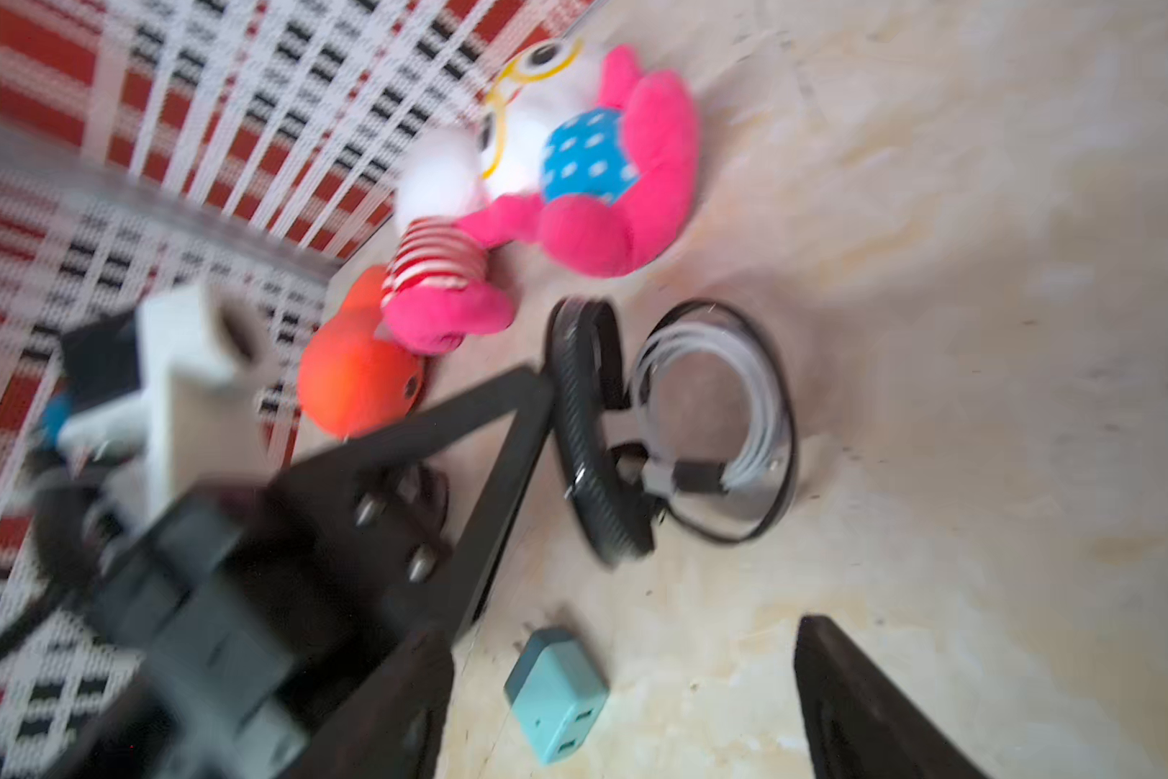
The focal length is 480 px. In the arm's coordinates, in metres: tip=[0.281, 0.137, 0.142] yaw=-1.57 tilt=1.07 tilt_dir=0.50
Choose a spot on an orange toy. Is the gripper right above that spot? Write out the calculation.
Orange toy: at (360, 380)
Spot straight below the gripper: (850, 641)
Gap right in the picture ~ -0.336 m
Gap up in the picture ~ 0.174 m
Picture right, in the arm's axes = (cos(yaw), sin(yaw)) = (cos(-1.57), sin(-1.57)) = (0.001, -1.000)
Picture up, in the arm's axes = (-sin(yaw), cos(yaw)) = (1.000, 0.001)
Move = gap right * picture right + gap up * picture up = -0.336 * (0.001, -1.000) + 0.174 * (1.000, 0.001) = (0.174, 0.336) m
Goal = tip + move = (0.281, 0.137) + (0.174, 0.336) = (0.455, 0.473) m
Length of the move = sqrt(0.174**2 + 0.336**2) = 0.378 m
Lined up (within 0.02 m)? 0.378 >= 0.02, so no
